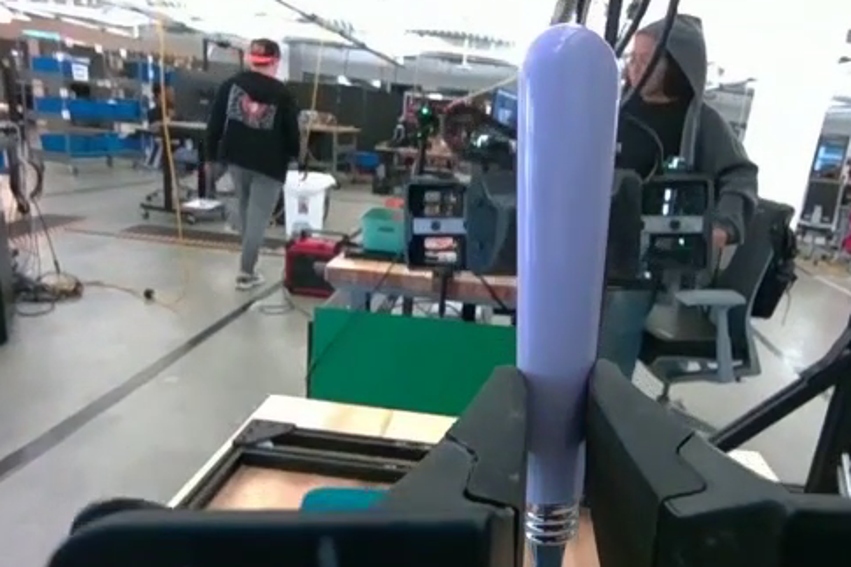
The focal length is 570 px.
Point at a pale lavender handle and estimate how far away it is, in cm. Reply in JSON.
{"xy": [571, 72], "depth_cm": 8.0}
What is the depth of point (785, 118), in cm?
477.6
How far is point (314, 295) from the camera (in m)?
4.086
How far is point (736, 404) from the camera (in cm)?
297.1
